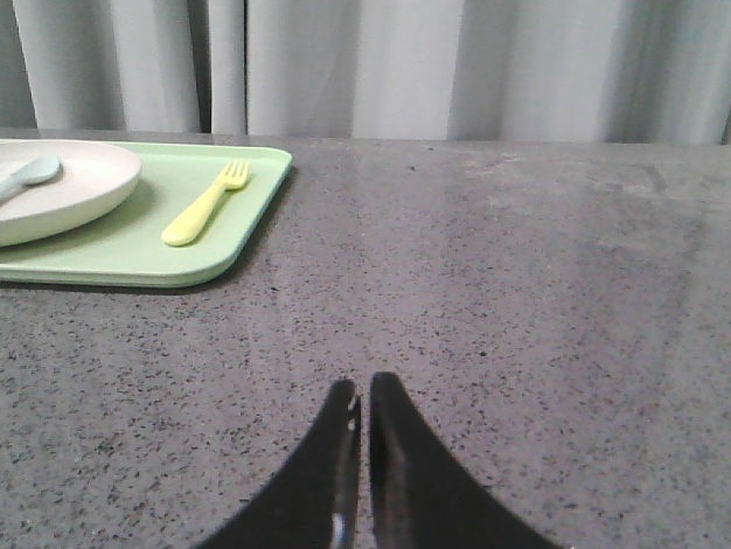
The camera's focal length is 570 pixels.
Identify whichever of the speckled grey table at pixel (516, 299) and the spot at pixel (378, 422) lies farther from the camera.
the speckled grey table at pixel (516, 299)

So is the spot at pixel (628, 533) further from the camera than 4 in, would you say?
yes

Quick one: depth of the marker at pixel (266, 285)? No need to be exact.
marker not visible

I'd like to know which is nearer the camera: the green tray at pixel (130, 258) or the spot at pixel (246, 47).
the green tray at pixel (130, 258)

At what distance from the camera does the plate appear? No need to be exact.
around 18 in

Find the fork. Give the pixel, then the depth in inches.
(204, 203), 17 in

